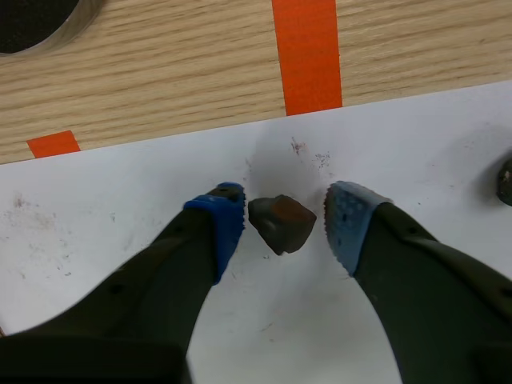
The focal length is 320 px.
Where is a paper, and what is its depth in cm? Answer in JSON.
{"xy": [120, 231], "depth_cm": 13.6}
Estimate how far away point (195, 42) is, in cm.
10.5
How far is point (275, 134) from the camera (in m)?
0.12
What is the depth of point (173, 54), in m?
0.11
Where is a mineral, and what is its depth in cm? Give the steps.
Location: (280, 225)
Opposite edges: (262, 237), (297, 202)
Apparent span = sqrt((297 - 262)^2 + (237 - 202)^2) = 49 px
Real span: about 2.0 cm
Depth = focal length * real span / apparent span = 320 * 2.0 / 49 = 13.1 cm
